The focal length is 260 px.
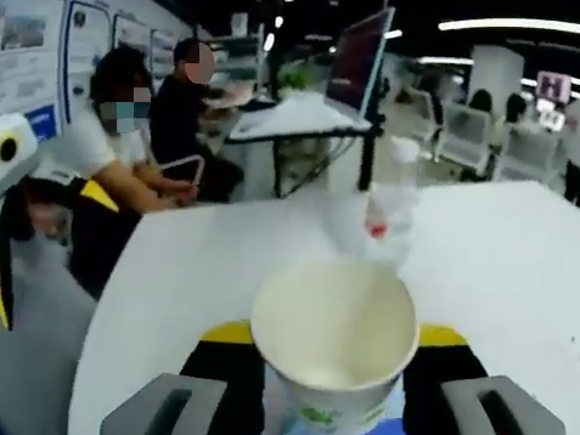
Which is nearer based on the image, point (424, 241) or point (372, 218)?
point (372, 218)

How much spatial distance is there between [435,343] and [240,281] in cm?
28.1

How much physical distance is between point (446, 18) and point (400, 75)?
5.328ft

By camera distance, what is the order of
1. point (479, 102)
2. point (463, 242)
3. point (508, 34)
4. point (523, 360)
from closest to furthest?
1. point (523, 360)
2. point (463, 242)
3. point (479, 102)
4. point (508, 34)

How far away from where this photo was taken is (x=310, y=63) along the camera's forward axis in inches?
162.36

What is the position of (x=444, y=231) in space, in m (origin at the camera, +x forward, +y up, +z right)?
(0.398, -0.027, 0.271)

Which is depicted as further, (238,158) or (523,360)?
(238,158)

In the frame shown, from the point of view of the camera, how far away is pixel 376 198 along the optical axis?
0.277 m

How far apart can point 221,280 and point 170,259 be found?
103 millimetres

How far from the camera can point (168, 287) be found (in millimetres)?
317

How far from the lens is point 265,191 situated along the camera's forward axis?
1786 millimetres

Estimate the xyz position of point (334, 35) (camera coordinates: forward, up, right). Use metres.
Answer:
(3.813, 3.324, 0.694)

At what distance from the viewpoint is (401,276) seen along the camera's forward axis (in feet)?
1.037

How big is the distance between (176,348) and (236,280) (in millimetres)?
124

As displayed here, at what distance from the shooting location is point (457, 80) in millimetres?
3710

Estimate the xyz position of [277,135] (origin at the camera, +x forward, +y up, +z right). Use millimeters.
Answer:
(450, 147, -25)

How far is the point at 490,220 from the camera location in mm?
416

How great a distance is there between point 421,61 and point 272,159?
14.566ft

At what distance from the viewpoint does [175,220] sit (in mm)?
465

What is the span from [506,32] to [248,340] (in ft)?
18.376

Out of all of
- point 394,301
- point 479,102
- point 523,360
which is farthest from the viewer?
point 479,102

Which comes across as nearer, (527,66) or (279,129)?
(279,129)

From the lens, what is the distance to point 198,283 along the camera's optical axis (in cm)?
32.4
